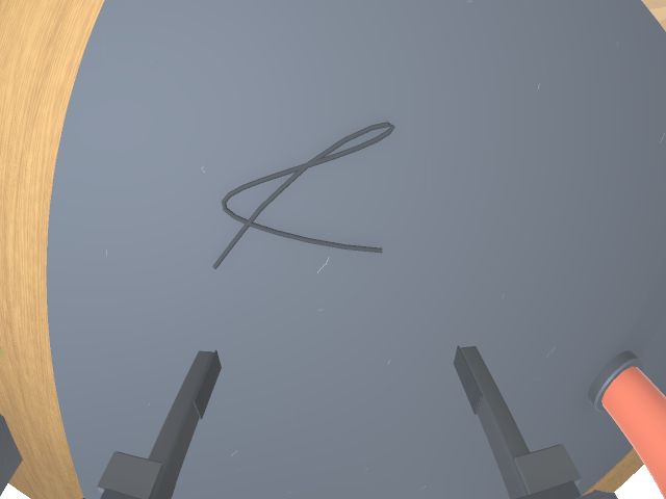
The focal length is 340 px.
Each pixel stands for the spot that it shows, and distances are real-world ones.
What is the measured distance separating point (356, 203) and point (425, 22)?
0.442 feet

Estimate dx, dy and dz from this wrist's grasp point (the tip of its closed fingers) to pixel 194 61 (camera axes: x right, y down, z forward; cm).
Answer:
(-9.4, -16.9, 5.8)

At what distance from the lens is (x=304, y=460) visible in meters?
0.326

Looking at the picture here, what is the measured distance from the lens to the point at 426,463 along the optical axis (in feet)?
1.118

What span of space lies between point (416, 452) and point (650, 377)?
0.406 metres

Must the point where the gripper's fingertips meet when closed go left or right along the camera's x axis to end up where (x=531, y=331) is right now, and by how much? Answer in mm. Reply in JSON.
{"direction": "right", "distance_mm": 185}

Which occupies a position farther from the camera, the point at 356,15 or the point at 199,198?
the point at 199,198

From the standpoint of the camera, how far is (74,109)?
0.620 ft

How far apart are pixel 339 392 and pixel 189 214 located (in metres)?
0.199

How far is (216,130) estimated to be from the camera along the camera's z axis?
204 mm

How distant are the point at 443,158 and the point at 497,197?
2.08 inches

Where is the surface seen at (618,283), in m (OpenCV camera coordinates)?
(0.298, 0.035, 0.262)

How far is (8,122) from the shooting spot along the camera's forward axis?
0.775 meters

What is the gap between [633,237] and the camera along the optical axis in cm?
24.4

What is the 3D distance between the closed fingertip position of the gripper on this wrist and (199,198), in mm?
154

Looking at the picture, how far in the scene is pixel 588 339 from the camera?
28.6 cm

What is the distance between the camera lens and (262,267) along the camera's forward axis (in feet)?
0.789

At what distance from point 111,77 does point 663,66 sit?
0.489 m

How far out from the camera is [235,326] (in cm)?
25.8

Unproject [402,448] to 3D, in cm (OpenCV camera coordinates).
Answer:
(7.7, 22.2, 32.5)

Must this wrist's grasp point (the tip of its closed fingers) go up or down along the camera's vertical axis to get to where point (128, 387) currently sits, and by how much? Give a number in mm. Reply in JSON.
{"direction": "down", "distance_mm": 98}

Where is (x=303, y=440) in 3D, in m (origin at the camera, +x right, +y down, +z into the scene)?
(-0.031, 0.199, 0.312)

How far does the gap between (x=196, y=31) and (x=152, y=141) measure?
82mm
